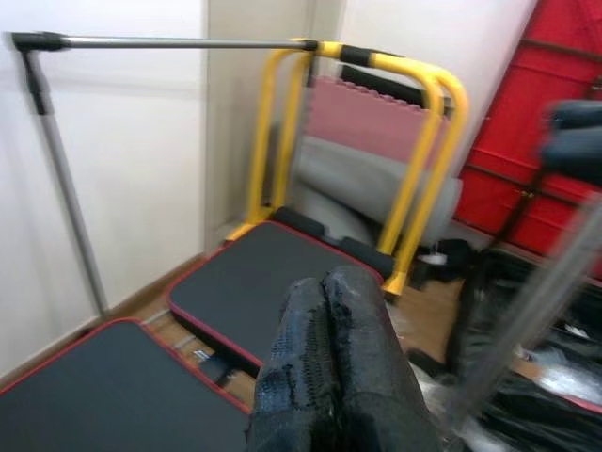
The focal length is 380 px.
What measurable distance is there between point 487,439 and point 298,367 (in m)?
1.065

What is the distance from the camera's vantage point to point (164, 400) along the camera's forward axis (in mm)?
456

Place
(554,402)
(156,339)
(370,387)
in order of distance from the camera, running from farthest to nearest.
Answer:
(554,402) > (156,339) > (370,387)

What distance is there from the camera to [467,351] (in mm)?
915

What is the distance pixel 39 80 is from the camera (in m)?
0.543

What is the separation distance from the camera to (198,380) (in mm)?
485

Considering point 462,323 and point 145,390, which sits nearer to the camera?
point 145,390

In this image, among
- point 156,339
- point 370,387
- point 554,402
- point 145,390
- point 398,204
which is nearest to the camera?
point 370,387

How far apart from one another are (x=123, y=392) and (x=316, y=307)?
47.1cm

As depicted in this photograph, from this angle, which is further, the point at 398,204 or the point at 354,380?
the point at 398,204

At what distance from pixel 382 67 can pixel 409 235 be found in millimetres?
546

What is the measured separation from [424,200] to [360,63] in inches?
18.00

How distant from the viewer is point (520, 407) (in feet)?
2.931

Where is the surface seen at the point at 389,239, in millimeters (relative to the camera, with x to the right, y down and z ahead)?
(279, 44, 1276)

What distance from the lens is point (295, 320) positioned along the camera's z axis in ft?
0.256

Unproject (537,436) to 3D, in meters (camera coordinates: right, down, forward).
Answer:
(0.531, 0.482, 0.876)

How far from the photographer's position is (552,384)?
98.0 centimetres

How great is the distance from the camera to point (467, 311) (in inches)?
40.24

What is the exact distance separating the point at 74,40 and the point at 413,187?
927 mm

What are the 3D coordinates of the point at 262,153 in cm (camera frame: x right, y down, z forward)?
(-14.4, -24.3, 126.3)

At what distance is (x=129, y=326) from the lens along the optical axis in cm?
52.6

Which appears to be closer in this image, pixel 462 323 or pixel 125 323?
pixel 125 323

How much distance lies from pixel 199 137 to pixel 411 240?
752 mm
